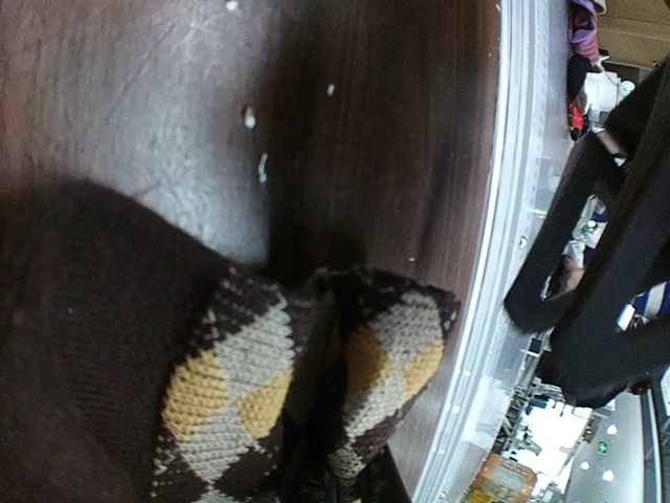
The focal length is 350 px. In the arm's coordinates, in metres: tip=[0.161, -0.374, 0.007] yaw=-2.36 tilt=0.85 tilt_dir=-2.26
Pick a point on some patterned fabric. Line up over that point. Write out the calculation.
Patterned fabric: pixel (308, 413)
Going straight down, the gripper lands at: (326, 431)
Gap right in the picture ≈ -0.013 m
Gap up in the picture ≈ 0.021 m
Picture right, in the arm's axes = (cos(yaw), sin(yaw)) = (cos(-2.36), sin(-2.36)) = (-0.710, -0.704)
Picture up, in the arm's axes = (-sin(yaw), cos(yaw)) = (0.704, -0.710)
Move = gap right * picture right + gap up * picture up = -0.013 * (-0.710, -0.704) + 0.021 * (0.704, -0.710) = (0.024, -0.006) m
Target = tip + move = (0.161, -0.374) + (0.024, -0.006) = (0.185, -0.380) m
Distance to move = sqrt(0.024^2 + (-0.006)^2) = 0.025 m
Already lined up (within 0.02 m)? 0.025 >= 0.02, so no
